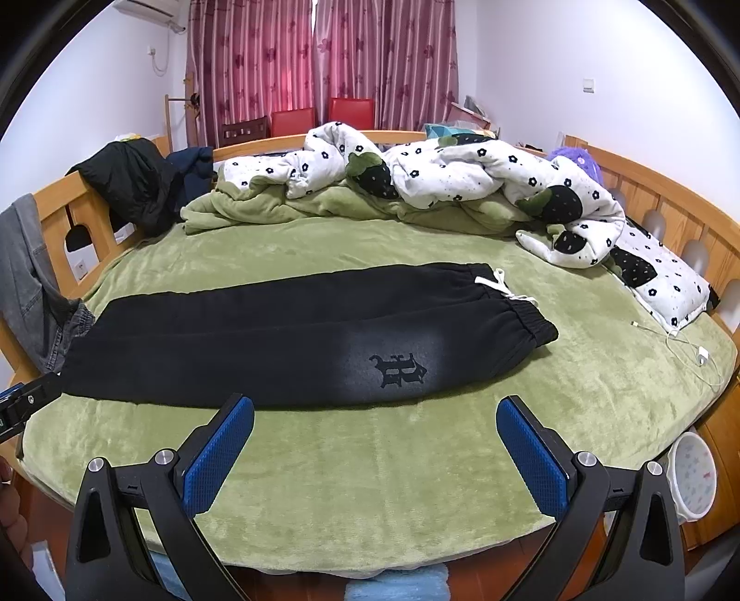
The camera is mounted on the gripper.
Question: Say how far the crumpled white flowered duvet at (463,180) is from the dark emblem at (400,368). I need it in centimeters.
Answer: around 56.8 centimeters

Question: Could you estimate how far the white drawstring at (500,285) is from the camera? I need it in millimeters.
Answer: around 499 millimeters

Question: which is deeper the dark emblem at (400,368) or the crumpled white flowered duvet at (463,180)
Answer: the crumpled white flowered duvet

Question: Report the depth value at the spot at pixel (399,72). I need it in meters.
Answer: around 1.777 meters

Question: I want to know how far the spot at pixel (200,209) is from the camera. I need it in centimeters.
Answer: around 82.3 centimeters

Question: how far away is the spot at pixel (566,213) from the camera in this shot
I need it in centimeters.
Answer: around 63.7 centimeters

